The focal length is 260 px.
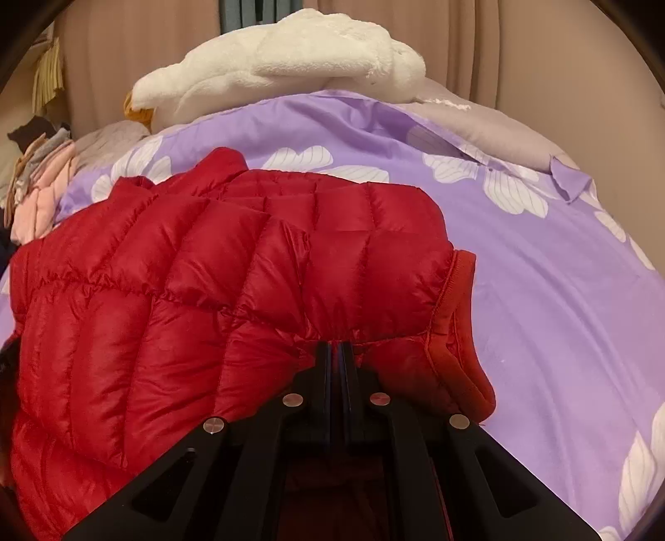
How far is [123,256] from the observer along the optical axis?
0.368 feet

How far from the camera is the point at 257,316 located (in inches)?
4.58

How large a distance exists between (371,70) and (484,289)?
13.40 inches

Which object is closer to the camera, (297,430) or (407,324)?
(297,430)

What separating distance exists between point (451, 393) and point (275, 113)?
1.171 ft

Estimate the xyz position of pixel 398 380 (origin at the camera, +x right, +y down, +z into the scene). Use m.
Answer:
(0.026, 0.037, 0.094)

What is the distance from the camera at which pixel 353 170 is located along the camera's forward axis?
26.2 cm

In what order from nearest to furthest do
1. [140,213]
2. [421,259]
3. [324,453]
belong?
[324,453]
[421,259]
[140,213]

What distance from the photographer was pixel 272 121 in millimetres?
283

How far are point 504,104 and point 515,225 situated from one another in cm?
125.1

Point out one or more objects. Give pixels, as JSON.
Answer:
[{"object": "bedspread", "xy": [560, 312]}]

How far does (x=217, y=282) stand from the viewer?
0.117 metres

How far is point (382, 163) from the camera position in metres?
0.279

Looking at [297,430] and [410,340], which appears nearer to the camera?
[297,430]

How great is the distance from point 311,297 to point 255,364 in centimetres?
4.1

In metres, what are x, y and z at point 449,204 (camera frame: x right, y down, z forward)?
(0.112, -0.077, 0.215)

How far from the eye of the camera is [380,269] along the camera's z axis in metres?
0.115

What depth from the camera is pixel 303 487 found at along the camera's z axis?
7.5cm
